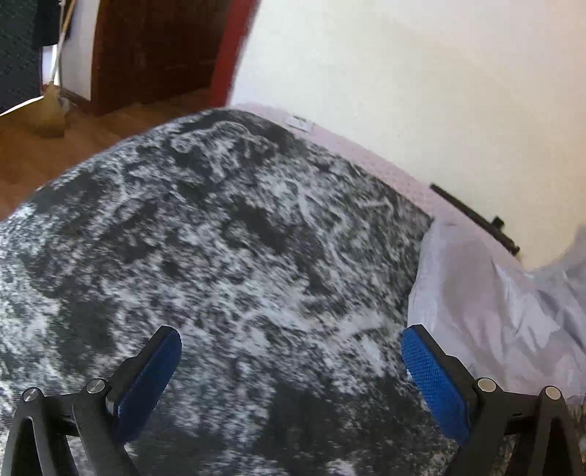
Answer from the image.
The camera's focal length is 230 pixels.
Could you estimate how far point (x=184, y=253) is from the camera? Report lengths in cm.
Approximately 15.6 cm
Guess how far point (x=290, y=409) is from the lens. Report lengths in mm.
Approximately 113 mm
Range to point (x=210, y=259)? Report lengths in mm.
Approximately 161 mm
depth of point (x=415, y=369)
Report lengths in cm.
Approximately 7.8 cm
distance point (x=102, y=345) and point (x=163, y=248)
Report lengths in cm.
Approximately 8.1 cm
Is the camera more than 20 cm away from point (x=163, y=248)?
No
